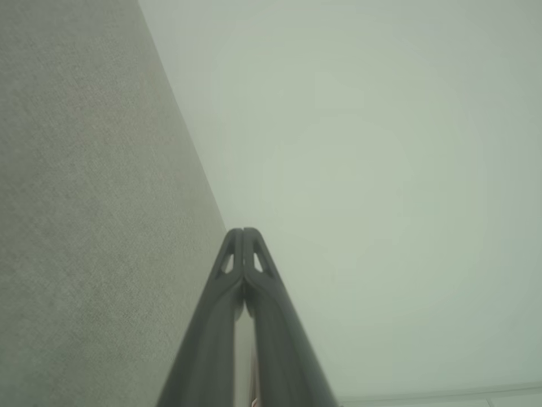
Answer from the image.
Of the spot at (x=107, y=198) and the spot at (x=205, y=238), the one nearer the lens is the spot at (x=107, y=198).
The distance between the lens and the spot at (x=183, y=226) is thirty-four centimetres.
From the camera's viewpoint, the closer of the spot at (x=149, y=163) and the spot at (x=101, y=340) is the spot at (x=101, y=340).
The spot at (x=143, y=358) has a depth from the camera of twenty-two centimetres.
